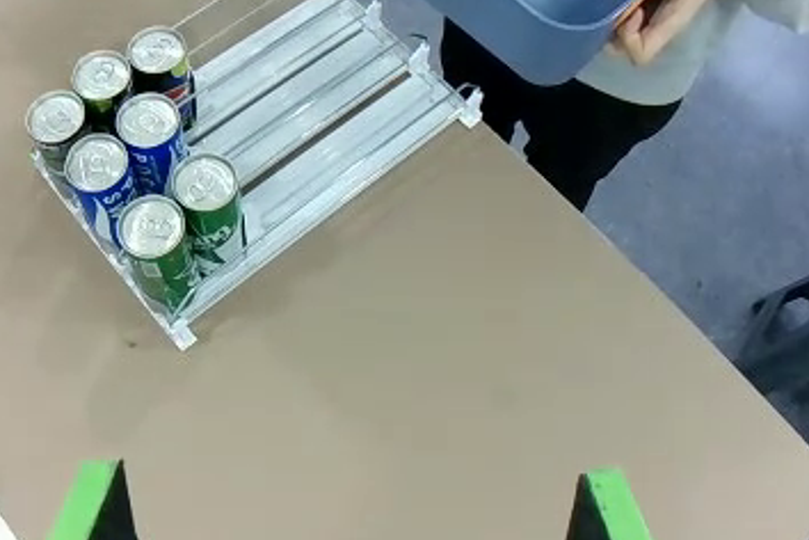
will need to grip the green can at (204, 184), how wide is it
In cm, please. about 4.6 centimeters
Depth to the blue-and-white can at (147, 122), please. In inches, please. about 25.2 inches
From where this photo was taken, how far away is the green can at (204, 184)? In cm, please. about 62.3 centimeters
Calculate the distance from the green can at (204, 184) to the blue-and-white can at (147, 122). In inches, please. about 2.9 inches
